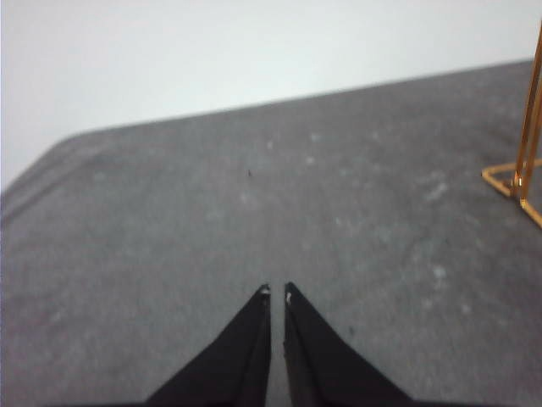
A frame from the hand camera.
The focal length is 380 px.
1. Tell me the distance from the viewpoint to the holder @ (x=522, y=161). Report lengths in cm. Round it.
33
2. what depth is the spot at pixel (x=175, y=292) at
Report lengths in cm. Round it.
31
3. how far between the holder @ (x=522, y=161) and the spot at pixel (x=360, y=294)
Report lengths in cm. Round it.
19
